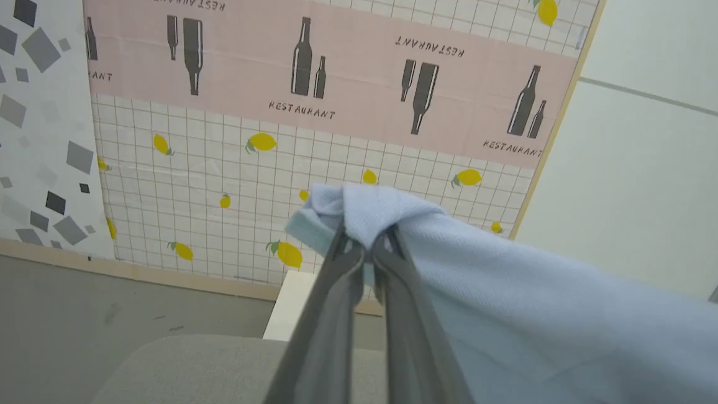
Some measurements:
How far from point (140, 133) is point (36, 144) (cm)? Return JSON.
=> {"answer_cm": 32.9}
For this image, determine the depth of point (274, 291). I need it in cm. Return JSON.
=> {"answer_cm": 104.2}
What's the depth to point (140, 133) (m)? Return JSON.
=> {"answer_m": 0.816}
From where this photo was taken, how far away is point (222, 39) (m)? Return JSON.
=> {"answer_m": 0.723}
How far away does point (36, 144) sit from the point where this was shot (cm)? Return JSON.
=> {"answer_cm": 82.4}
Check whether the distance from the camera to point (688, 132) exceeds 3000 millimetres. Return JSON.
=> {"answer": false}
